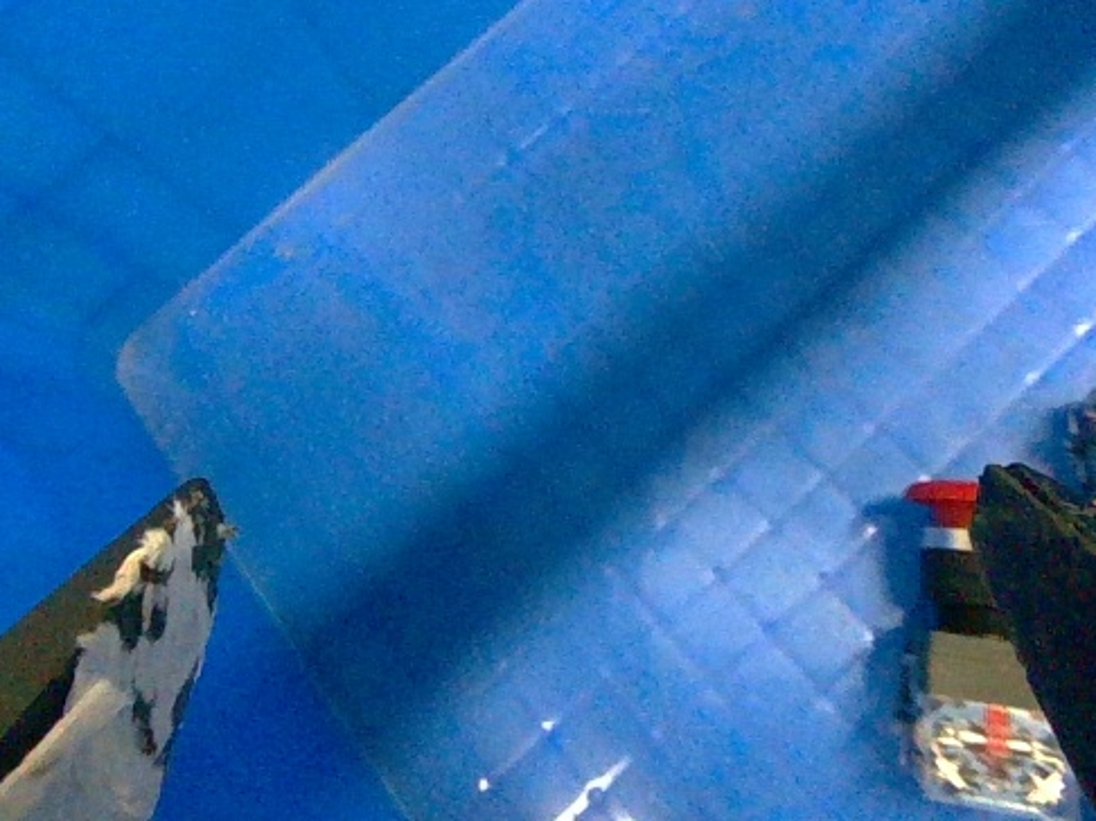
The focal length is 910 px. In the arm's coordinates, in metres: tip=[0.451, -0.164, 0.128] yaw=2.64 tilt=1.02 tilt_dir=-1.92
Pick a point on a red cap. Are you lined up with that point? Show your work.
Red cap: at (948, 499)
Going straight down, the gripper lands at: (729, 655)
Gap right in the picture ≈ 0.063 m
Gap up in the picture ≈ 0.035 m
Picture right, in the arm's axes = (cos(yaw), sin(yaw)) = (cos(2.64), sin(2.64)) = (-0.877, 0.481)
Picture up, in the arm's axes = (-sin(yaw), cos(yaw)) = (-0.481, -0.877)
Move = gap right × picture right + gap up × picture up = 0.063 × (-0.877, 0.481) + 0.035 × (-0.481, -0.877) = (-0.072, 0.000) m
Target = tip + move = (0.451, -0.164) + (-0.072, 0.000) = (0.379, -0.164) m
Distance to move = √((-0.072)² + 0.000²) = 0.072 m
Lined up (within 0.02 m)? 0.072 ≥ 0.02, so no
